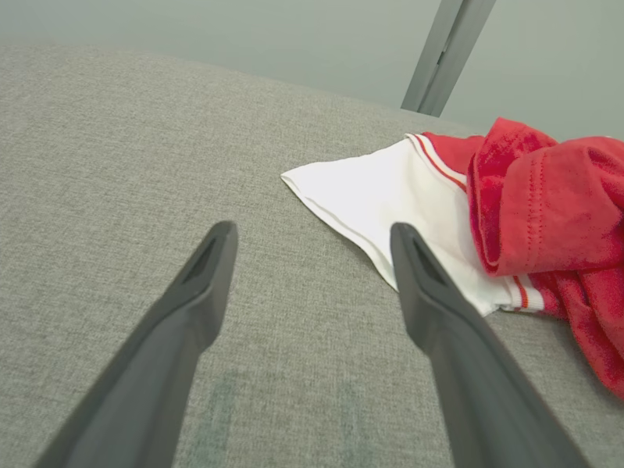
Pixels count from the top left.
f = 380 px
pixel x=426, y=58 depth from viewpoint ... 60.3 cm
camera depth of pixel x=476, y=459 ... 6.3 cm
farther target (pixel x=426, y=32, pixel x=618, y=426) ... pixel x=426, y=32
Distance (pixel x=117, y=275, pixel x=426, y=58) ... 59.9 cm
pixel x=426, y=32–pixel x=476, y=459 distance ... 63.7 cm
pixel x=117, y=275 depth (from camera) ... 16.6 cm
